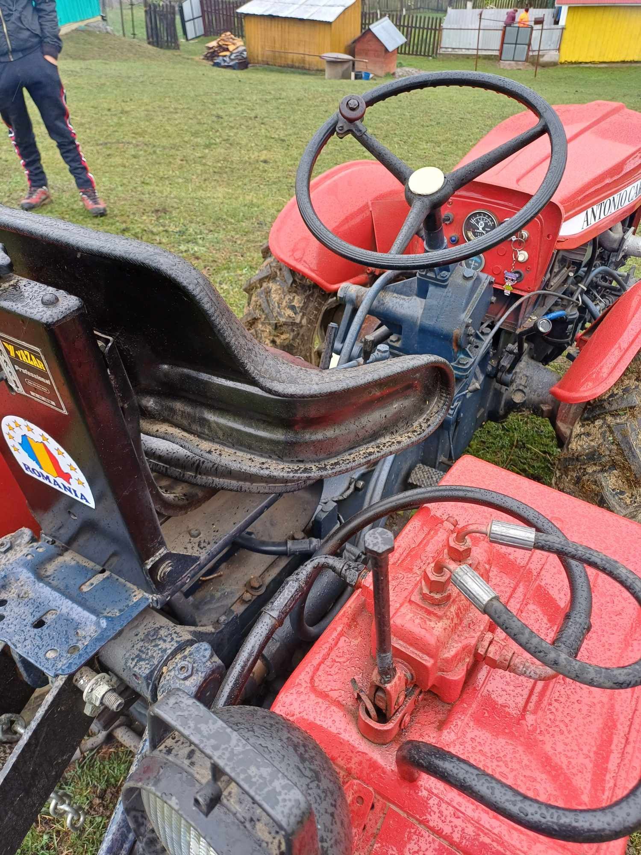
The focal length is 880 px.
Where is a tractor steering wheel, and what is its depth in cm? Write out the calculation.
Pixel: (431, 178)
Edge pixels: (298, 207), (565, 137)
Span in pixels = sqrt((565 - 298)^2 + (207 - 137)^2) = 276 px
Physical span ≈ 38.8 cm
Distance from the camera = focal length * physical span / span in pixels = 880 * 38.8 / 276 = 123.7 cm
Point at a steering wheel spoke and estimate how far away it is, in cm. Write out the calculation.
Pixel: (493, 157)
Edge pixels: (448, 185), (544, 125)
Span in pixels = sqrt((544 - 448)^2 + (185 - 125)^2) = 113 px
Physical span ≈ 16.1 cm
Distance from the camera = focal length * physical span / span in pixels = 880 * 16.1 / 113 = 125.4 cm
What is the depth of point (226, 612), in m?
1.103
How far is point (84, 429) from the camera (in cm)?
84.7
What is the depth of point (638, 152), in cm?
166.9
